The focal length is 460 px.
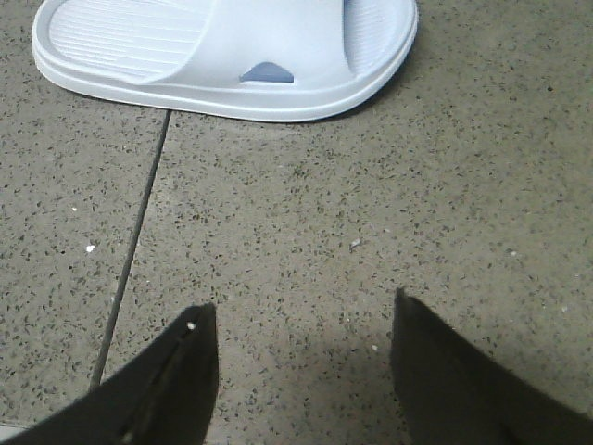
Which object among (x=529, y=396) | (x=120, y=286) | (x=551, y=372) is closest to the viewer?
(x=529, y=396)

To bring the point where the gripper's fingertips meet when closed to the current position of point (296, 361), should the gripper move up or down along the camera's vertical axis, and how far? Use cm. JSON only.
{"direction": "down", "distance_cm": 3.8}

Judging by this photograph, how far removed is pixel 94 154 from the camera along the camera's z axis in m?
0.275

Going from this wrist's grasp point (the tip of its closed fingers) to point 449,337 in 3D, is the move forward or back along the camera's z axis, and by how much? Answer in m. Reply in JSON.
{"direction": "back", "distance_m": 0.026}

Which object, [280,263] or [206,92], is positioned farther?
[206,92]

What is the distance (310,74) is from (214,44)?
0.056 metres

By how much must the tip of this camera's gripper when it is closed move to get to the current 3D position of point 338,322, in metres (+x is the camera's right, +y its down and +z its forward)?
(0.019, 0.022, 0.107)

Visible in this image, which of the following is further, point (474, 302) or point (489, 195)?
point (489, 195)

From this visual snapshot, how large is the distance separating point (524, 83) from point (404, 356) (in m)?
0.250

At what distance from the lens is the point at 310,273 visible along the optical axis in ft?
0.774

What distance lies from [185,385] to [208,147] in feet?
0.661

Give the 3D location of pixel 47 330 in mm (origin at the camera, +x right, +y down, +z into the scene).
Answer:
(-121, 58, 226)

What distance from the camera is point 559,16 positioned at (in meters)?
0.319

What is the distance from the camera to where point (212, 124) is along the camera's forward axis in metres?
0.284

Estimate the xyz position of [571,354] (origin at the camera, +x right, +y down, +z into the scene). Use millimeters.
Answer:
(129, 66, 214)

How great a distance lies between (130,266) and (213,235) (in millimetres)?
46

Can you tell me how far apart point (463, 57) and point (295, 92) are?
0.401 ft

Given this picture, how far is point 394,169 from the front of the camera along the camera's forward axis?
0.265 meters

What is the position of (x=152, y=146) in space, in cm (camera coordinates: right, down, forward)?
(-8.5, -4.0, 27.7)

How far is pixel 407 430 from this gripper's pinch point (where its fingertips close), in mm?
115

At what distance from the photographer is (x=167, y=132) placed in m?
0.282

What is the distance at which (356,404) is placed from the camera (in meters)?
0.207

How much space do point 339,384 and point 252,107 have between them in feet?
0.533

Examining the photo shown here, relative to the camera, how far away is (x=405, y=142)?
27.3 centimetres

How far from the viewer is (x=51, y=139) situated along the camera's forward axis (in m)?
0.281

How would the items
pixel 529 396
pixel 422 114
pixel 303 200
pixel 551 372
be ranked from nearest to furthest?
1. pixel 529 396
2. pixel 551 372
3. pixel 303 200
4. pixel 422 114
